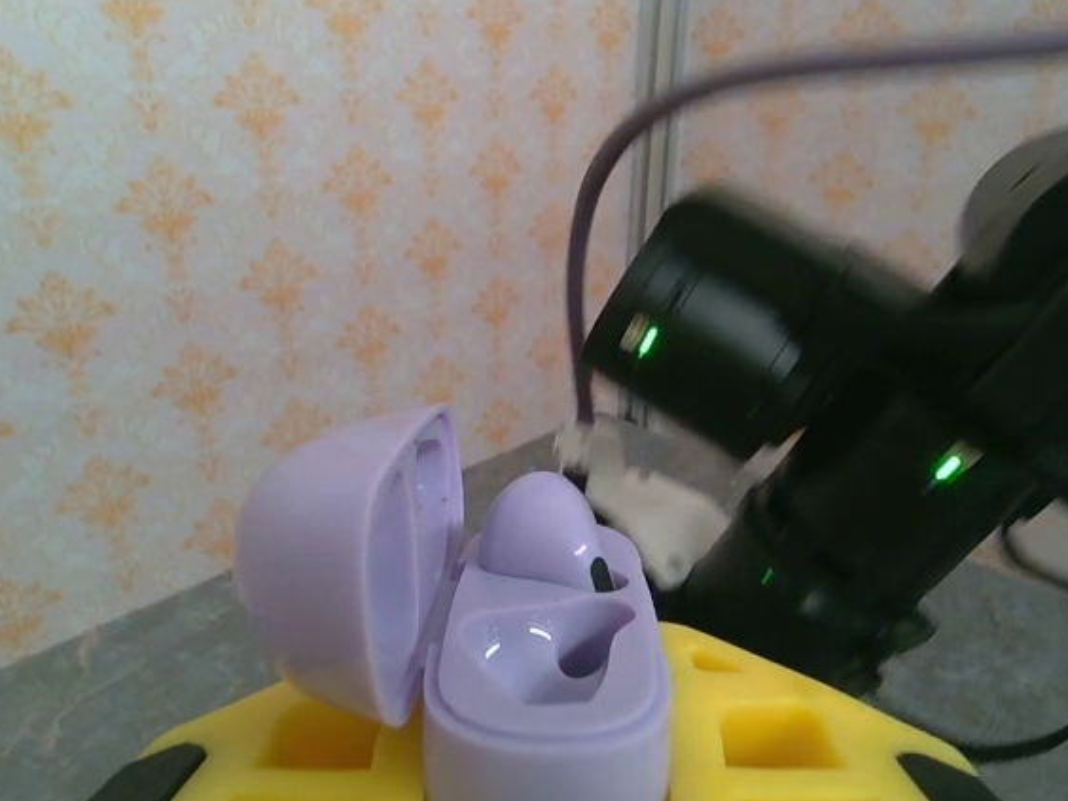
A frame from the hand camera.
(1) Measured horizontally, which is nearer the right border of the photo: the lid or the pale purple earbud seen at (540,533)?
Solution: the pale purple earbud
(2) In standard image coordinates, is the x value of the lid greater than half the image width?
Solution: no
